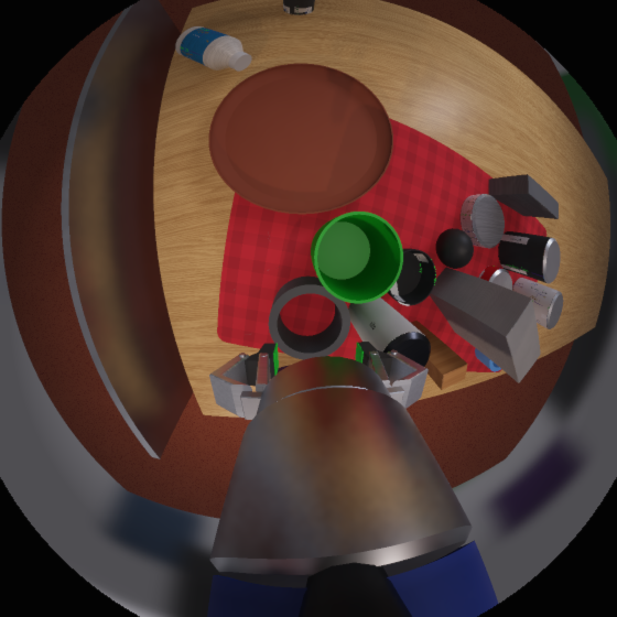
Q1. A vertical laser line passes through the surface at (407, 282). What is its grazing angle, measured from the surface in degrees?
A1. 90°

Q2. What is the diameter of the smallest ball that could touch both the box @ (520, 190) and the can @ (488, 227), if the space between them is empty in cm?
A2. 1.8 cm

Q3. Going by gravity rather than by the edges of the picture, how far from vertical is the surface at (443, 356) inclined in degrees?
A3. 0°

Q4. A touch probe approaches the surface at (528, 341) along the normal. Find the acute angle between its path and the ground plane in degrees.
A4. 90°

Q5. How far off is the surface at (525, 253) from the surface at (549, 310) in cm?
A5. 11.5 cm

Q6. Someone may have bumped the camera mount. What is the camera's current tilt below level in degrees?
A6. 70°

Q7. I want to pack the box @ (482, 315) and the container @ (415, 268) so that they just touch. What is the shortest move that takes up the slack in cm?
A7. 1.5 cm

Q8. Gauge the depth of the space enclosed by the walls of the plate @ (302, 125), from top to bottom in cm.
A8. 1.4 cm

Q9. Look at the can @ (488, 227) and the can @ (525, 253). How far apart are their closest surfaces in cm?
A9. 2.9 cm

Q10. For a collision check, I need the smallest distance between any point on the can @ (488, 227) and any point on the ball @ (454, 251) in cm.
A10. 1.7 cm

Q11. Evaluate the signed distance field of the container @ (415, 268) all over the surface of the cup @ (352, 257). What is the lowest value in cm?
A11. 1.5 cm

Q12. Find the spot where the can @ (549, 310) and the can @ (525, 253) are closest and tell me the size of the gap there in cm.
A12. 3.6 cm

